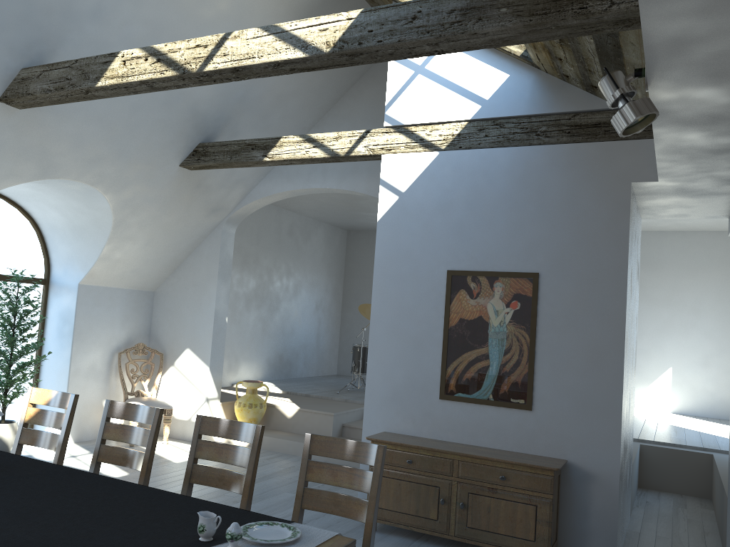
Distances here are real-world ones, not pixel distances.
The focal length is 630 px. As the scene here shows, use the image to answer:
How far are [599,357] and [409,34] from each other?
8.85 feet

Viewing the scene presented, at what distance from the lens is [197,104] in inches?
239

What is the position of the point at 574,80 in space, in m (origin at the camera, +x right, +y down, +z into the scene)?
(1.57, -1.45, 4.74)

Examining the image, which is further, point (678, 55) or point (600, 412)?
point (600, 412)

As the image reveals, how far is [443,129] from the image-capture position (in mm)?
5332

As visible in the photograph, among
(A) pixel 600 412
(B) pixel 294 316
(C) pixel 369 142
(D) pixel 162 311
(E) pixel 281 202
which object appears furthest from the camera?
(B) pixel 294 316

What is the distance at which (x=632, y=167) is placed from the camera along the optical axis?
4.63m

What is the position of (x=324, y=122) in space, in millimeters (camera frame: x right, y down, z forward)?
(-478, -1756, 7364)

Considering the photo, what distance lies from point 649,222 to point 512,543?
685cm

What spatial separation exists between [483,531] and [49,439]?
3.05 meters

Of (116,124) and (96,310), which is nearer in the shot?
(116,124)

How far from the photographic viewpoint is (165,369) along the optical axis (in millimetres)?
8045

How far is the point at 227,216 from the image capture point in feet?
25.7

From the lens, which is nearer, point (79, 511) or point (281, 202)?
point (79, 511)

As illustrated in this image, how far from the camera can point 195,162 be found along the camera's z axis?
6.52 metres

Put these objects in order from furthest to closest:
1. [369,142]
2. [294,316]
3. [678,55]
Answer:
[294,316], [369,142], [678,55]

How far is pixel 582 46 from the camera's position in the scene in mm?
3974

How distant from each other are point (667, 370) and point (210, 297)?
7.27 metres

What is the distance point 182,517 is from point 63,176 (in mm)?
4211

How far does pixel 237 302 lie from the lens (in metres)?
9.81

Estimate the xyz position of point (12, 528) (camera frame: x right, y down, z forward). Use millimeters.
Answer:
(-1335, 965, 2394)

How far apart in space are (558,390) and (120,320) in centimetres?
541

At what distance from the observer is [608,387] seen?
179 inches
